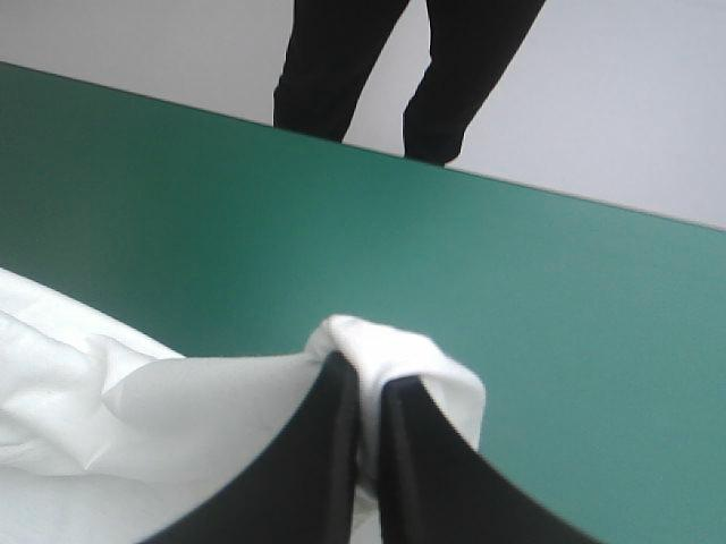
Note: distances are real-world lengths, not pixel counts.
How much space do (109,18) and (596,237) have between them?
5.066 feet

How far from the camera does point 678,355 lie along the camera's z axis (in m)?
0.421

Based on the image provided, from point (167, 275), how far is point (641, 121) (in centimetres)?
142.5

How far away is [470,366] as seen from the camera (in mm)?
409

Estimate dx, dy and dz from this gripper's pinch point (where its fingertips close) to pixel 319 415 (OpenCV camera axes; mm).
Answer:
(-8, -5, -31)

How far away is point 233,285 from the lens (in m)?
0.435

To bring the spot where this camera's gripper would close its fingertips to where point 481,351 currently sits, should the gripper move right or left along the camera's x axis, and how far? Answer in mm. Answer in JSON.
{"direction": "right", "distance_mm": 87}

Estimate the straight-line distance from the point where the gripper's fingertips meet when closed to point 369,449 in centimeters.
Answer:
1.4

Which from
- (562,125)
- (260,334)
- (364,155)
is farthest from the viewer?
(562,125)

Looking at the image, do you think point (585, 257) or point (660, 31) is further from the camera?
point (660, 31)

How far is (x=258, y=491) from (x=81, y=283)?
410 millimetres

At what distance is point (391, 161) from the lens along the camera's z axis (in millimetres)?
510

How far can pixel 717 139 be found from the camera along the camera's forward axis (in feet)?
4.847

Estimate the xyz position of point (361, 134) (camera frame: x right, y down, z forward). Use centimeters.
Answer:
(-0.1, -28.5, 143.1)

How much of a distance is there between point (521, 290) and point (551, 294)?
2.4 cm

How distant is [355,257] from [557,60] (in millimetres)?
1370

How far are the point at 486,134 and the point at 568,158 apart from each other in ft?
0.703

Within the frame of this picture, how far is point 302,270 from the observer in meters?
0.444

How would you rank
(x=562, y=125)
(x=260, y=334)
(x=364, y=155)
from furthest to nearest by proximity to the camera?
(x=562, y=125) → (x=364, y=155) → (x=260, y=334)

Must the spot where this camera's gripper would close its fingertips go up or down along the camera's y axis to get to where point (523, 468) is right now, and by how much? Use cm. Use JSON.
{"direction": "down", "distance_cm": 11.5}

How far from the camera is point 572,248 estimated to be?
467mm

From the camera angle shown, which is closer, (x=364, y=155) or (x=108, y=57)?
(x=364, y=155)

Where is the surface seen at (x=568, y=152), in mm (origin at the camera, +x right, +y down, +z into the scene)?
(526, -237, 1430)

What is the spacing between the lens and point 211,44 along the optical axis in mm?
1538

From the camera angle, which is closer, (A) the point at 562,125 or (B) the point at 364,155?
(B) the point at 364,155

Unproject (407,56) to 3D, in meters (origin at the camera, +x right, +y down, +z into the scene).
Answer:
(0.128, -0.525, 1.555)

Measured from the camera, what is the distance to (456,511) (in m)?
0.066
